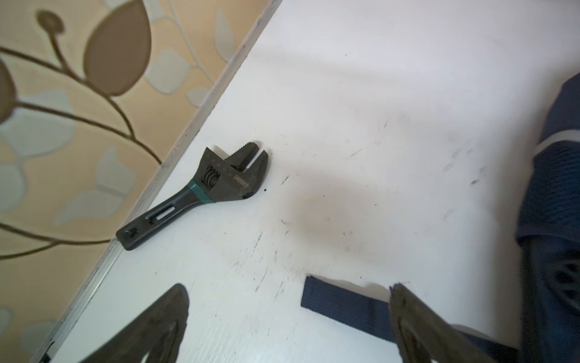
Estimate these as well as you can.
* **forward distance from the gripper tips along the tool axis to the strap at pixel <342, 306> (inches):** 2
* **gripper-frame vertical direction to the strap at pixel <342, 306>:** down
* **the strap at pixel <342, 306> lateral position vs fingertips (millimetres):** 47 right
